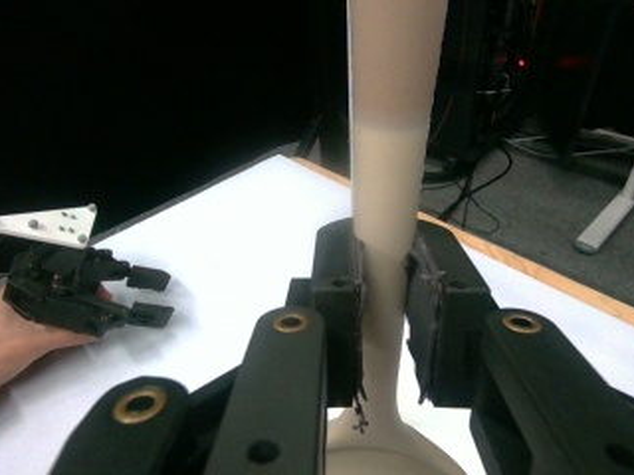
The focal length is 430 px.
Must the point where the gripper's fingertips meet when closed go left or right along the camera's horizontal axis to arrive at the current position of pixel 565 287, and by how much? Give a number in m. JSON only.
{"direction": "right", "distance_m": 0.258}

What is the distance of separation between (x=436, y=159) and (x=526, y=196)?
39.1 centimetres

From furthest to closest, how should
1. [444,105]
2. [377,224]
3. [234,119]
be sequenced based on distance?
[444,105], [234,119], [377,224]

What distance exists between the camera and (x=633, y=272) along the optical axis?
1308mm

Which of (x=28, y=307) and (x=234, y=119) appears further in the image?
(x=234, y=119)

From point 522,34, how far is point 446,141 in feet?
1.994

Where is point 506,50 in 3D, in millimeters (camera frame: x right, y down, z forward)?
(809, -800, 1791)

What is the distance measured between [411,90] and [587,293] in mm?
478

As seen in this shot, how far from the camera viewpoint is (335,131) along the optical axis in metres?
1.687

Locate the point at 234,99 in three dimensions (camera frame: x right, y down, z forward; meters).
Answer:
(-0.220, -0.371, 1.170)

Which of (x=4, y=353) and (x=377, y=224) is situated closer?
(x=377, y=224)

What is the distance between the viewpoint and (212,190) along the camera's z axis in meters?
0.650

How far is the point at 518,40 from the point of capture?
181.9 cm

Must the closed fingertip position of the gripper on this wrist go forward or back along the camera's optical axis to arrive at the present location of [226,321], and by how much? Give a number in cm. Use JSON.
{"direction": "forward", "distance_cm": 34.0}

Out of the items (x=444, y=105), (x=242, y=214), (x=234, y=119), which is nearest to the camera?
(x=242, y=214)

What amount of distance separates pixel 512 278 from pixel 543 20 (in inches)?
71.19

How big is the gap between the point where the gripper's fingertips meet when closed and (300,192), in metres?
0.522

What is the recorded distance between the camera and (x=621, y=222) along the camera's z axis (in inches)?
58.50

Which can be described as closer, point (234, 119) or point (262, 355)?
point (262, 355)

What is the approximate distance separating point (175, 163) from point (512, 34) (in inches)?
60.24

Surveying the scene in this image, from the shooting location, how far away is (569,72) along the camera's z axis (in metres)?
1.625

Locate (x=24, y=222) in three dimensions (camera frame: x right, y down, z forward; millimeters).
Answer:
(-231, -12, 351)

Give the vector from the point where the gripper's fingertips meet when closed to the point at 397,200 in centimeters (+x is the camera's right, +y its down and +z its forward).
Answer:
(0.1, -1.4, -2.9)

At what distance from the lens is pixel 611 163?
1.783 m

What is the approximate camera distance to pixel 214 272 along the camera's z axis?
1.680 feet

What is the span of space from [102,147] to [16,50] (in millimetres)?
215

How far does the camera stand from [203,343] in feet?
1.423
